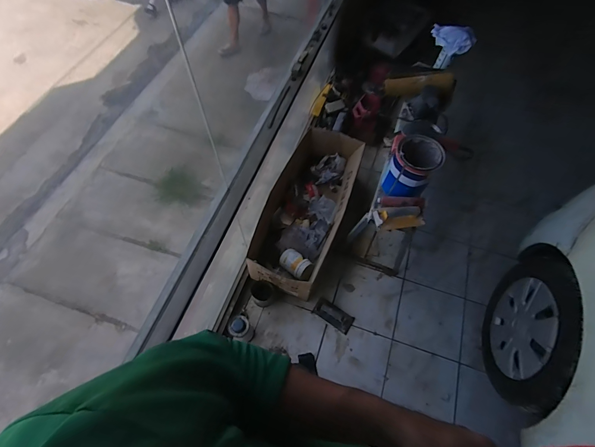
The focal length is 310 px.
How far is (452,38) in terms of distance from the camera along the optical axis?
4.636ft

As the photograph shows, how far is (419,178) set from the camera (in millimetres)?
1091

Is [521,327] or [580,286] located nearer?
[580,286]

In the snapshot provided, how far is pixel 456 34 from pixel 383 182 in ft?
2.672

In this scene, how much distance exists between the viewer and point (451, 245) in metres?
1.670

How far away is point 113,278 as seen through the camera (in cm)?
213.3

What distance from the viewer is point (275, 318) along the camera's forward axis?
1461 millimetres

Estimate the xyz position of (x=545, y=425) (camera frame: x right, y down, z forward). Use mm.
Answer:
(722, 588, 911)

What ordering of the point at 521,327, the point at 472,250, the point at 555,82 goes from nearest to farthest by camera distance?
1. the point at 521,327
2. the point at 472,250
3. the point at 555,82

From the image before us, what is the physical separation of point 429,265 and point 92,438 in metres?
1.645

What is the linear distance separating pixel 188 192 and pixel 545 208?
2269 mm

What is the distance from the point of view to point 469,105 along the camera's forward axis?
2179 mm

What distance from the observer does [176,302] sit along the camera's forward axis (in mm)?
880

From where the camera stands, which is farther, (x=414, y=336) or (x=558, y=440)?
(x=414, y=336)

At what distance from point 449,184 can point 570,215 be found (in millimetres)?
792

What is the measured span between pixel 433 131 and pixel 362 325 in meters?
0.969

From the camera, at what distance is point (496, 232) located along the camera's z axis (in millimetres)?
1735

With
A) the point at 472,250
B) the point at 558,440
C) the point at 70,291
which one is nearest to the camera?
the point at 558,440

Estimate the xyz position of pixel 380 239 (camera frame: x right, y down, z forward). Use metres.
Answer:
(0.429, 0.083, 1.608)

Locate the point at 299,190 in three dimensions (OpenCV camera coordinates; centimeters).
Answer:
(1.3, -17.4, 165.2)

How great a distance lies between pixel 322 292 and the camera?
149.0 centimetres

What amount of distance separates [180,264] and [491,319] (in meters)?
1.325

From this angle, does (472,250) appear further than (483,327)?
Yes
